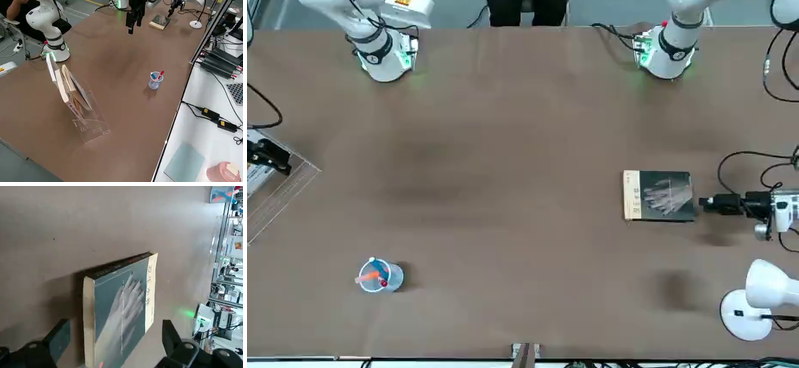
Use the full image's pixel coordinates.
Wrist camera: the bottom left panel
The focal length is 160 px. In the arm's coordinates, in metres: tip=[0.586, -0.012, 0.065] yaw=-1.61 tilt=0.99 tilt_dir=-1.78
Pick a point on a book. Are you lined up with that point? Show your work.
Book: at (119, 309)
Going straight down, the gripper lands at: (95, 313)
Gap right in the picture ≈ 0.049 m
Gap up in the picture ≈ -0.020 m, after correcting for the viewing angle (in raw pixels, the point is above the landing spot)
Picture right, in the arm's axes = (cos(yaw), sin(yaw)) = (cos(-1.61), sin(-1.61)) = (-0.039, -0.999)
Picture up, in the arm's axes = (-sin(yaw), cos(yaw)) = (0.999, -0.039)
Move = gap right · picture right + gap up · picture up = 0.049 · (-0.039, -0.999) + (-0.020) · (0.999, -0.039) = (-0.022, -0.048) m
New position = tip + move = (0.586, -0.012) + (-0.022, -0.048) = (0.564, -0.060) m
Length of the move = √((-0.022)² + (-0.048)²) = 0.053 m
Lined up (within 0.02 m)? 0.053 ≥ 0.02, so no
